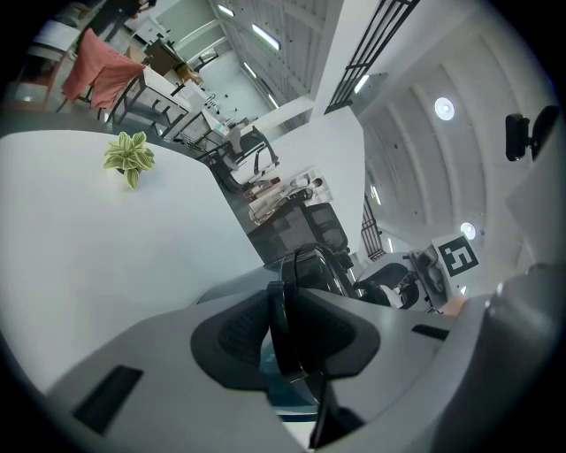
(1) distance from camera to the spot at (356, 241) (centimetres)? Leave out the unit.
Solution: 365.0
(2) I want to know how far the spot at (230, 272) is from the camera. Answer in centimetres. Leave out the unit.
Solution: 33.0
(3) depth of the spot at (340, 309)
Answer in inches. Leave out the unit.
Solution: 2.7
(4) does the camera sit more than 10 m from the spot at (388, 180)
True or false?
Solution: False.
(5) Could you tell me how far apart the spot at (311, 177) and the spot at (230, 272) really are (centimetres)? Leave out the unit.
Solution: 330.3
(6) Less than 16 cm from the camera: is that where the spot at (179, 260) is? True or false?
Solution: False.
